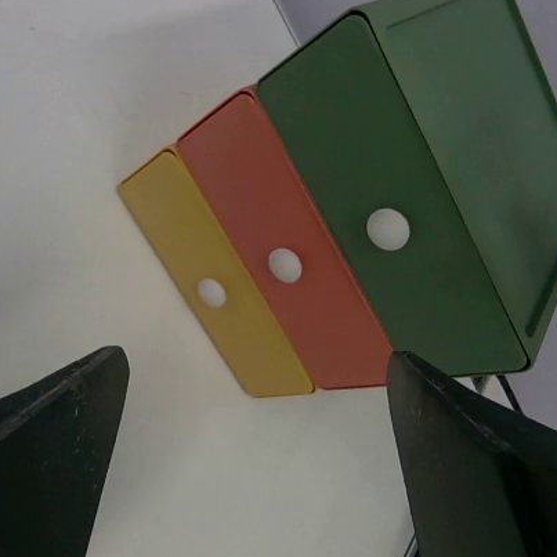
Question: What is the distance that the fingertips are from the white knob located at column 387, row 224?
[A] 269 millimeters
[B] 141 millimeters
[C] 514 millimeters
[D] 981 millimeters
Answer: B

Question: how far do the fingers have to go forward to get to the drawer box located at column 415, row 111
[A] 67 millimeters
[B] 131 millimeters
Answer: B

Question: Does the end effector have to travel left to line up with the drawer box located at column 415, row 111?
[A] Yes
[B] No
Answer: B

